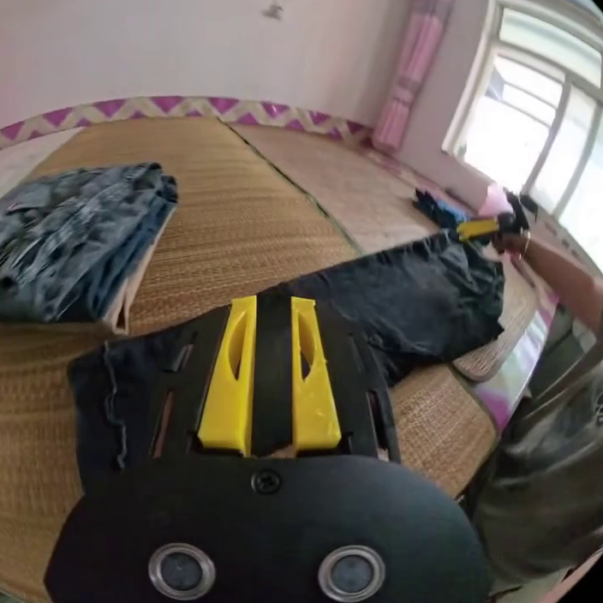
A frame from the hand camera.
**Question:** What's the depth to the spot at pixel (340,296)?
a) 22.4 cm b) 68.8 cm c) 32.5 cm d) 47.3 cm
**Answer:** d)

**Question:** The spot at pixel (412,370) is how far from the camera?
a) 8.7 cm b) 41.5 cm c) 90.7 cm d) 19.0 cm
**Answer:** b)

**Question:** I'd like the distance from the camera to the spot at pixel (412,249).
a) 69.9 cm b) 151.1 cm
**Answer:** a)

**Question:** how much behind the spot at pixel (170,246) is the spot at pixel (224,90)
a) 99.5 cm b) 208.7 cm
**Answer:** a)

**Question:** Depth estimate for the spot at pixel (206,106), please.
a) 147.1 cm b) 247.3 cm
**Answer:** a)

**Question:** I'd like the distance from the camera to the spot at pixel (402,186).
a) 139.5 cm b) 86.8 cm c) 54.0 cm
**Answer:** a)

